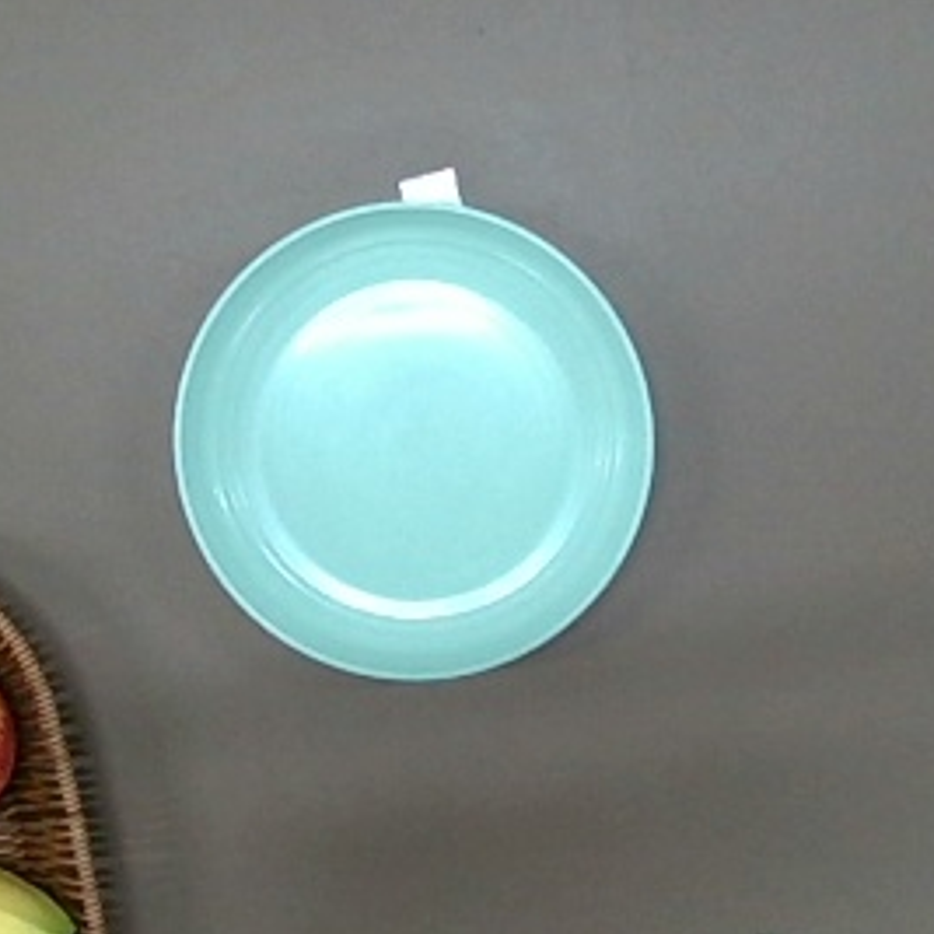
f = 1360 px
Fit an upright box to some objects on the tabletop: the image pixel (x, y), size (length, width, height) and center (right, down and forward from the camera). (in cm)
turquoise plate: [414, 439], [19.3, 19.2, 2.1], [-2.3, -1.2, 57.3] cm

